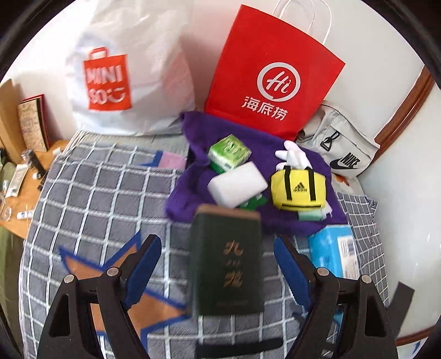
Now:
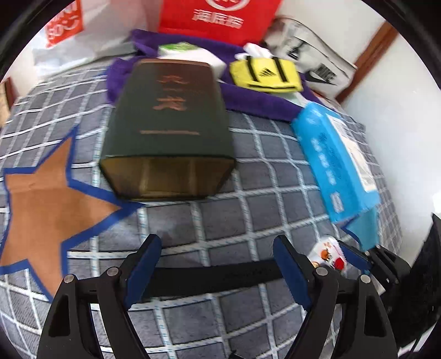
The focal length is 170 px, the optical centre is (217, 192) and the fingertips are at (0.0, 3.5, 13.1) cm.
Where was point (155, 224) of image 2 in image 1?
[207, 323]
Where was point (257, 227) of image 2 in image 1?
[265, 323]
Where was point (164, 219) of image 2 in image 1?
[212, 322]
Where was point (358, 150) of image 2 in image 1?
[355, 261]
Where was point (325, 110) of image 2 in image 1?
[337, 231]
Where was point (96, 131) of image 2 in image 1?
[162, 251]
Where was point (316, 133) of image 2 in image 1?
[324, 254]
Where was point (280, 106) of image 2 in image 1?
[304, 230]
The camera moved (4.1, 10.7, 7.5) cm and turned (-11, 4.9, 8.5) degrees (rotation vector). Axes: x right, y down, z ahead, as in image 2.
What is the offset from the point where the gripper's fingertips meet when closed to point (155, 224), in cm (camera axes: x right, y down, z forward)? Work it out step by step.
In image 1: (207, 323)
Lens distortion: too large to triangulate
Estimated depth ≈ 12.1 cm
Right of the camera ≈ -4.7 cm
Down from the camera ≈ 2.4 cm
Offset = (right, down, depth) - fingertips = (-4.7, 2.4, 12.1) - (0.0, 3.5, 13.1) = (-4.7, -1.1, -1.0) cm
Between the fingers? maybe
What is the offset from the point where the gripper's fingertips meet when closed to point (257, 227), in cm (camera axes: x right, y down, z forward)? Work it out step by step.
In image 1: (265, 323)
Lens distortion: too large to triangulate
Estimated depth ≈ 14.5 cm
Right of the camera = (x - centre x) * depth / focal length = (257 - 217) * 14.5 / 170 = 3.4 cm
Down from the camera = (y - centre y) * depth / focal length = (227 - 192) * 14.5 / 170 = 3.0 cm
Offset = (right, down, depth) - fingertips = (3.4, 3.0, 14.5) - (0.0, 3.5, 13.1) = (3.4, -0.5, 1.4) cm
Between the fingers? maybe
